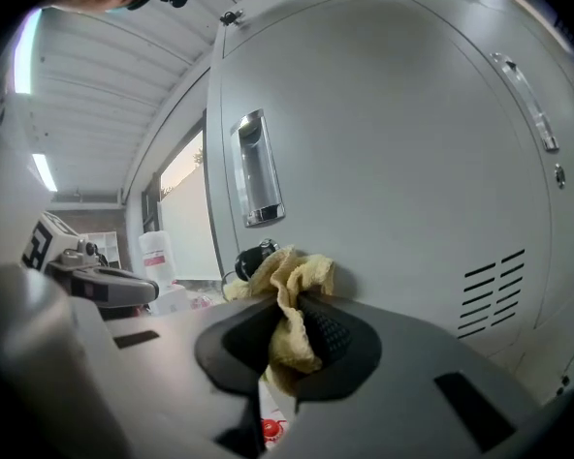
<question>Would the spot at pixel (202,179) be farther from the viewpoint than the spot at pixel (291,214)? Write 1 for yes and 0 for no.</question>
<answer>1</answer>
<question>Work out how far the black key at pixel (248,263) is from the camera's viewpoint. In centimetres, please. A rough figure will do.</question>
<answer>I'd say 11 centimetres.</answer>
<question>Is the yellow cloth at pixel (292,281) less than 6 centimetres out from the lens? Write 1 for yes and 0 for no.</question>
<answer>0</answer>
